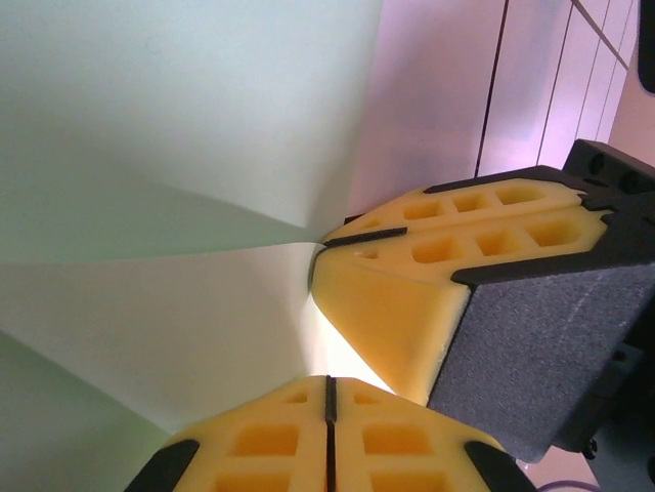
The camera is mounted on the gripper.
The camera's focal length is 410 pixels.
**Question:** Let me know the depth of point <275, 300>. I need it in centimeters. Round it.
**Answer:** 10 centimeters

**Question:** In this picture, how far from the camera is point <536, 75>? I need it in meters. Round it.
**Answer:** 0.21 meters

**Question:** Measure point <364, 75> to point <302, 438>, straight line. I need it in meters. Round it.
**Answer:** 0.09 meters

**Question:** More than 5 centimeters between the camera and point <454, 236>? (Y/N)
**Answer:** Y

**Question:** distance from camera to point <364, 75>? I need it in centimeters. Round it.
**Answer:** 10 centimeters

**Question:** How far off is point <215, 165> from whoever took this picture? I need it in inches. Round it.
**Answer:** 3 inches

